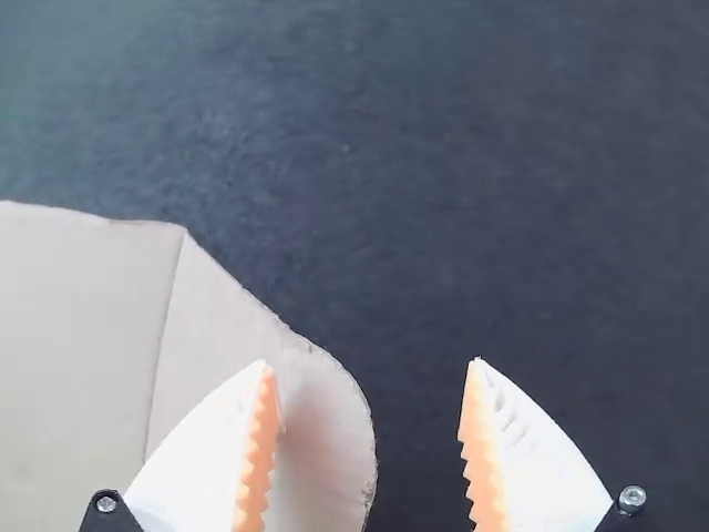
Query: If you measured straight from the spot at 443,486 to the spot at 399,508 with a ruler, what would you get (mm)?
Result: 22
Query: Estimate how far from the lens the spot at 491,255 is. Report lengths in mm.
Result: 306
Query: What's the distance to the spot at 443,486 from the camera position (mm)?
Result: 252
